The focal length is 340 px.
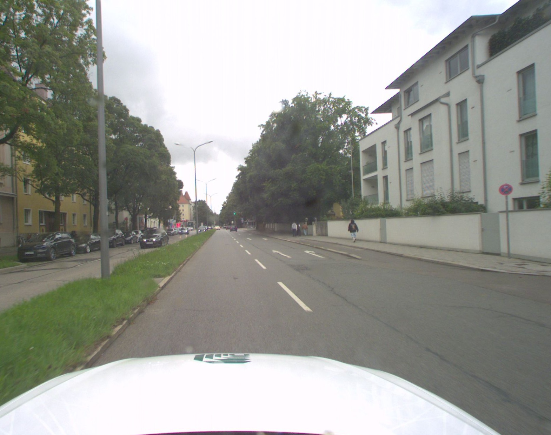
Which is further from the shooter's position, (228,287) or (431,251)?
(431,251)

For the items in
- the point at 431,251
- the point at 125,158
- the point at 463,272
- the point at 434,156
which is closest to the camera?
the point at 463,272

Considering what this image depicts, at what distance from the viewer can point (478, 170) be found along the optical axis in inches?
810

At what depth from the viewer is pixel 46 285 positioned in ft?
28.0

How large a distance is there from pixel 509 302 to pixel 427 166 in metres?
18.4

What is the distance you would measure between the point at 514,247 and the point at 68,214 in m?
43.3

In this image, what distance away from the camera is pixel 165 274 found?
935 centimetres

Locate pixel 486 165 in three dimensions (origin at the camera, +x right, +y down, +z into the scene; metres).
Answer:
(10.62, -2.64, 19.88)

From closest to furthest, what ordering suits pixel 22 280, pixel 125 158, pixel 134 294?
pixel 134 294 → pixel 22 280 → pixel 125 158

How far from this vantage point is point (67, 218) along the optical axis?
3936cm

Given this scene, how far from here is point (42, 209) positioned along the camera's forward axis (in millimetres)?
33316

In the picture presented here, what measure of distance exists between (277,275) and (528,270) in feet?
24.3

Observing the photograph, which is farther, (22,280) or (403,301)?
(22,280)

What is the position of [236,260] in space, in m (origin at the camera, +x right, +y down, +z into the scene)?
(-1.84, 1.87, 14.89)

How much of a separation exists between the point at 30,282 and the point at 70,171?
57.0 feet

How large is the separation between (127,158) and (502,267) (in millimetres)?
26881

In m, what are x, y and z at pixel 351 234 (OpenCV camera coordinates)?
(5.78, 1.39, 28.75)

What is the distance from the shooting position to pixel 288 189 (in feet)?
139

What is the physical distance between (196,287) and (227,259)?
673 centimetres

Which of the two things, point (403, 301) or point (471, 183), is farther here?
point (471, 183)

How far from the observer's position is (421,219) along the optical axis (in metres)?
19.4

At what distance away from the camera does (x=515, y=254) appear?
13927 millimetres

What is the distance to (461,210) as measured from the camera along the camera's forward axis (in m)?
17.3
